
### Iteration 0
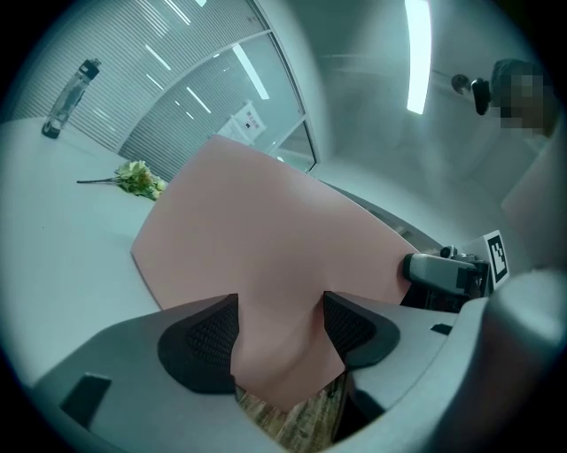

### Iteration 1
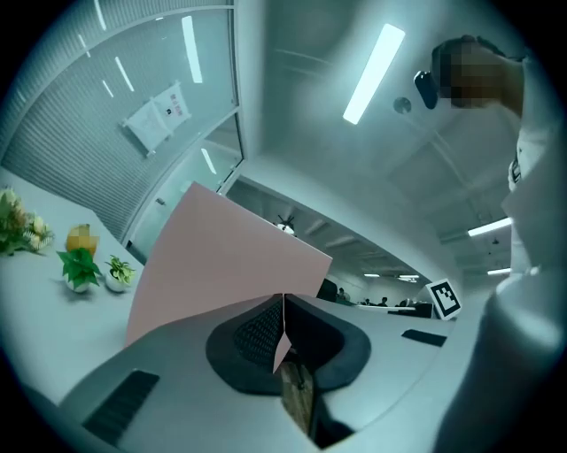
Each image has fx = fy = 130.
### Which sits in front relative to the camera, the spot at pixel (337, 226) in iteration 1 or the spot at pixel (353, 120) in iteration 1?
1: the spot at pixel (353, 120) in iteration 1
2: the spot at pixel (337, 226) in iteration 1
1

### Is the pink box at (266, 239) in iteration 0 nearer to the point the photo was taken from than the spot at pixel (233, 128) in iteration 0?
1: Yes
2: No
1

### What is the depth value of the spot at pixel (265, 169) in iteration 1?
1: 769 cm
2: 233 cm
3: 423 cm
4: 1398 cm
2

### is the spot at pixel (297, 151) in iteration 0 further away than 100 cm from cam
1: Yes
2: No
1

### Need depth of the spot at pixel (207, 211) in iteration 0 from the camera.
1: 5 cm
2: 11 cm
2

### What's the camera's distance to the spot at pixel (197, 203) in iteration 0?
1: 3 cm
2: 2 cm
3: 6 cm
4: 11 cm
4

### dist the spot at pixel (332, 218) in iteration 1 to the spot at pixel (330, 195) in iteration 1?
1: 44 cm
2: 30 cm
1

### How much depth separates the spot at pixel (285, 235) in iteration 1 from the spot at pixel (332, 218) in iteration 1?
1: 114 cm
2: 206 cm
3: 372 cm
2

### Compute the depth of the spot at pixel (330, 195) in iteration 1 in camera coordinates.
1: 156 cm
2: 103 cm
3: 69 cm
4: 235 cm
4

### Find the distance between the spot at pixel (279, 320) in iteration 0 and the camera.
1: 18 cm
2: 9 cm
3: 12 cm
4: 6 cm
2

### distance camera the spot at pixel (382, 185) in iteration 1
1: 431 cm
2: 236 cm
2

